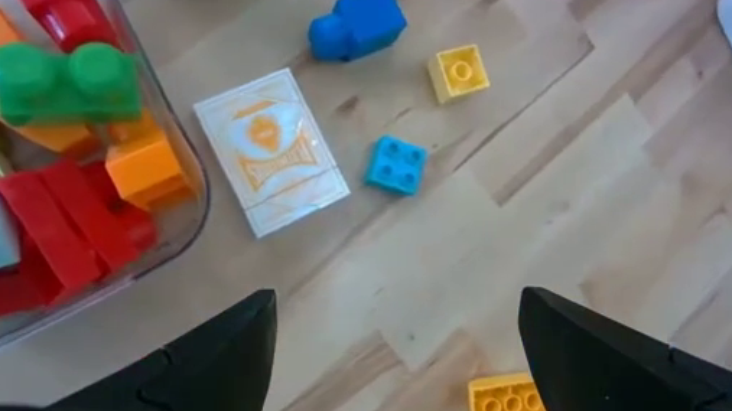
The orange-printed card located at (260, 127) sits 211 mm from the gripper's fingertips.
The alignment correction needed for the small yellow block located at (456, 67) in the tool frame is 57 mm to the right and 48 mm up.
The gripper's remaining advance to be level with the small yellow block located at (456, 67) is 249 mm.
